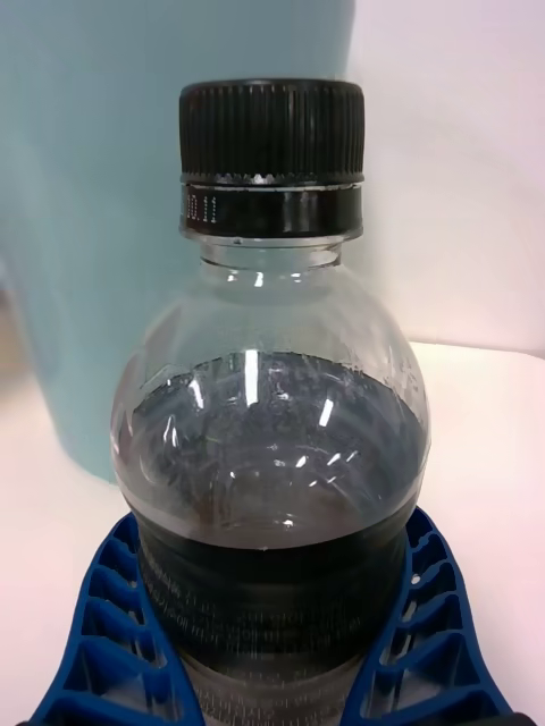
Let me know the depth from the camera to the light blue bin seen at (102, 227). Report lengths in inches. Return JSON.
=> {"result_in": 6.0}
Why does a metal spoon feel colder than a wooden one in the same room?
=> Metal conducts heat away from your hand faster than wood does.
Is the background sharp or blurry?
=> Somewhat blurry.
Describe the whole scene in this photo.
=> A clear plastic bottle with a black ridged cap stands upright in the middle, between two blue gripper fingers. A large, smooth, light blue object is behind it on the left. The surface and the wall around them are pale.
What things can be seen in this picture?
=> There is a clear bottle with a black cap, two blue gripper fingers, a large light blue object, a pale surface and a white wall.
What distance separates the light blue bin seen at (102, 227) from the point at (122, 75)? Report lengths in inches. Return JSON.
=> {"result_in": 1.8}
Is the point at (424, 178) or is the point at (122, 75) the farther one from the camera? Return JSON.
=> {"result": "point at (424, 178)"}
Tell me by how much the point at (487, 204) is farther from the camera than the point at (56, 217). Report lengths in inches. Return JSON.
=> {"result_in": 5.9}
